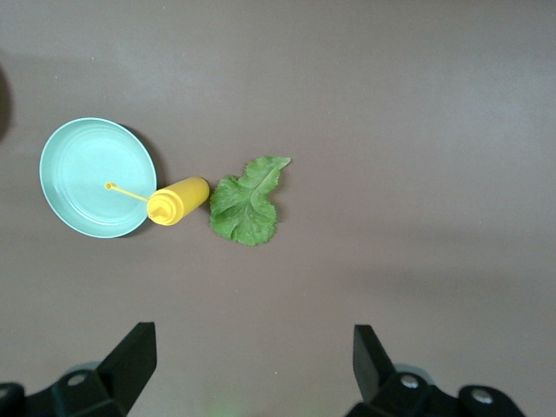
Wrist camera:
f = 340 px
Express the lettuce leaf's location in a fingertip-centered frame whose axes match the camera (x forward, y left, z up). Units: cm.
39.6, 4.8, 4.7
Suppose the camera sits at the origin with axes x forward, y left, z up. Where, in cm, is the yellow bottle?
41.8, 13.4, 1.0
